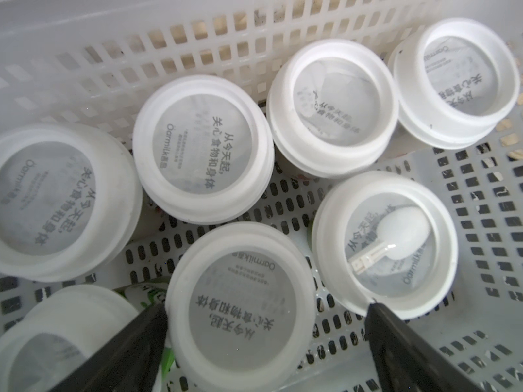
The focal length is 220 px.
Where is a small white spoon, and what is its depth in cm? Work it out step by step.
Position in the image: (404, 227)
Edges: (349, 263), (427, 218)
Size in the image = √((427 - 349)² + (263 - 218)²) = 90 px
Real size ≈ 4.6 cm
Depth = focal length × real size / size in the image = 220 × 4.6 / 90 = 11.2 cm
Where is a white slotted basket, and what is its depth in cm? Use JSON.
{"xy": [62, 61], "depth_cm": 9.9}
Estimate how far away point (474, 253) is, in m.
0.190
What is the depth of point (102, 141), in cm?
10.2
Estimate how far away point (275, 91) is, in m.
0.114
